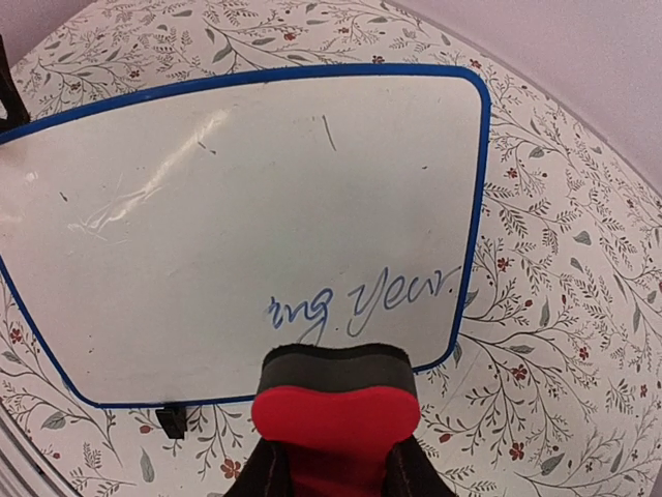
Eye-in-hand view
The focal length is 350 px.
- Which way should the camera pan to push the whiteboard @ (193, 227) out of the frame as quickly as possible: left or right?
- right
- Pushing it away from the image centre, which direction does the whiteboard @ (193, 227) go: left or right?
- left
